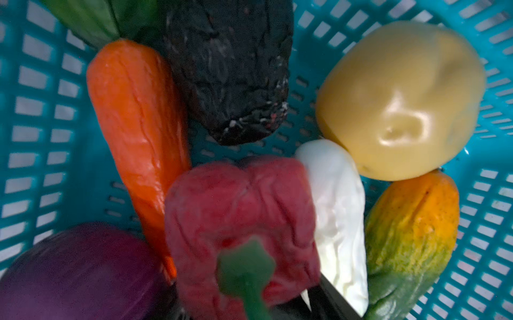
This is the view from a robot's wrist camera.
[request] For a vector drawn from the food at x=139, y=109 to the dark eggplant at x=228, y=39 in image coordinates, does its horizontal component point left or right?
[reply] right
[request] Printed on a clear overhead transparency and flipped over, which side of the dark eggplant at x=228, y=39 would the food at x=139, y=109 show up on, left or right?
[reply] right
[request] Which is nearer to bumping into the bottom border of the picture: the food at x=139, y=109 or the dark eggplant at x=228, y=39?
[reply] the food
